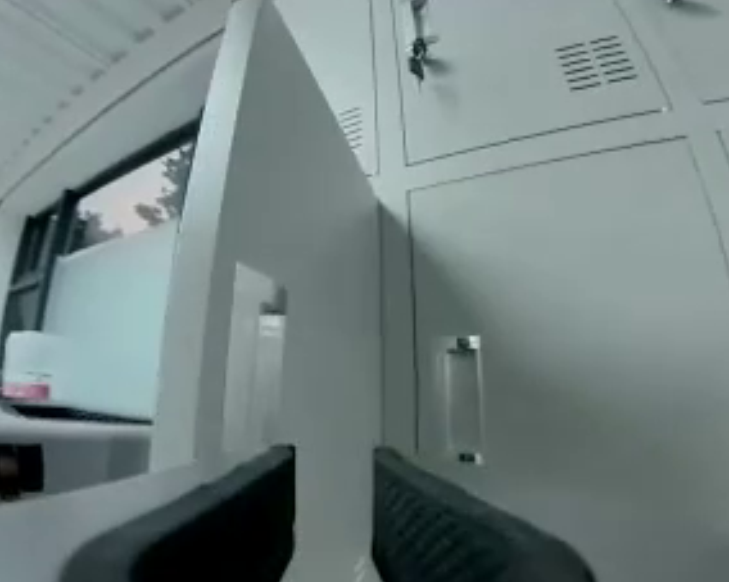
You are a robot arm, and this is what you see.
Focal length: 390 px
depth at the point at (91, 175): 2345 millimeters
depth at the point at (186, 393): 123 millimeters
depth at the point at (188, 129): 1908 millimeters
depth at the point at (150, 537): 53 millimeters
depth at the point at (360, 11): 470 millimeters
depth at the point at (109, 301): 1897 millimeters
